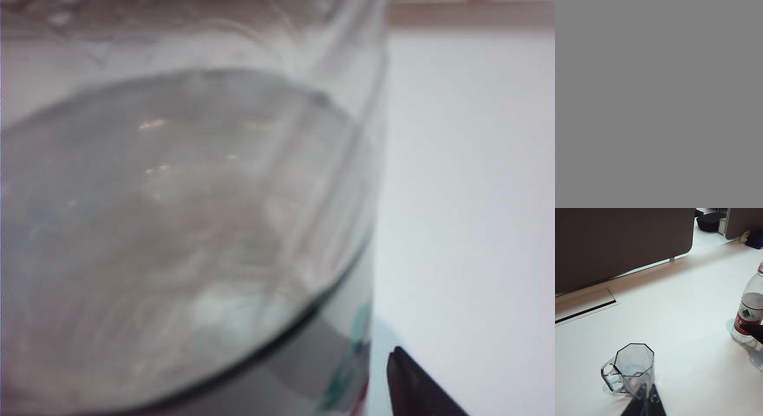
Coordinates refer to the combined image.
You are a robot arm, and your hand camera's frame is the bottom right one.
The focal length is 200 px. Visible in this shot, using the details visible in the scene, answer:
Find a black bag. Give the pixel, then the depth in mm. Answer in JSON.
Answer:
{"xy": [709, 220], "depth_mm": 1106}

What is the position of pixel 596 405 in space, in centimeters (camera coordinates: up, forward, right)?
(-20.4, 43.5, -13.5)

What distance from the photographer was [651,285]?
0.759 m

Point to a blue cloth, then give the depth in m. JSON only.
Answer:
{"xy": [757, 238], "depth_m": 0.956}

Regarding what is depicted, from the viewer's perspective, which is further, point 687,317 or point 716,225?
point 716,225

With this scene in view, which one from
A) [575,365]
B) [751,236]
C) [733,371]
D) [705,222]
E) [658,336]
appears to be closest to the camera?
[733,371]

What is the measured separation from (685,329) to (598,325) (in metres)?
0.265

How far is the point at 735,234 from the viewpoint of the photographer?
0.971 m

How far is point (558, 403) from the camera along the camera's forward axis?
1.459 ft

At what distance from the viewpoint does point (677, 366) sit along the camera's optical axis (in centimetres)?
49.4

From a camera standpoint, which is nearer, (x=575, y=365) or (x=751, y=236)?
(x=575, y=365)

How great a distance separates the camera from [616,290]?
2.441ft

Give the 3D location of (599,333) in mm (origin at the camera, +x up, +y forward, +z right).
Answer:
(-62, 591, -176)

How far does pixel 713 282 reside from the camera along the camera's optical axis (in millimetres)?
754

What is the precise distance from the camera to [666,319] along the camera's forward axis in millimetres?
620

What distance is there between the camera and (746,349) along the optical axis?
52.1cm

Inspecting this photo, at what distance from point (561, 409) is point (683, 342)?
325 mm

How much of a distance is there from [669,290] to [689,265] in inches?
8.03

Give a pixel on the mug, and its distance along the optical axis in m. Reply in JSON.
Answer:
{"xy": [634, 366], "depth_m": 0.474}

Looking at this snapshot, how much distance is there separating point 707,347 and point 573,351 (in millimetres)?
364
